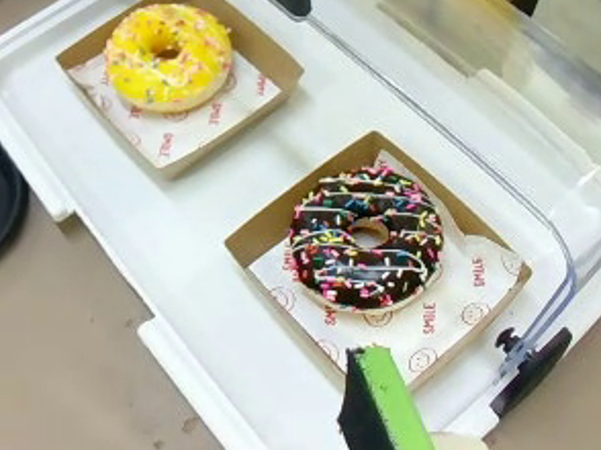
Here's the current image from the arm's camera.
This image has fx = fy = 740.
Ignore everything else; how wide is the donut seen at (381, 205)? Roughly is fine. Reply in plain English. About 9 cm, judging by the image.
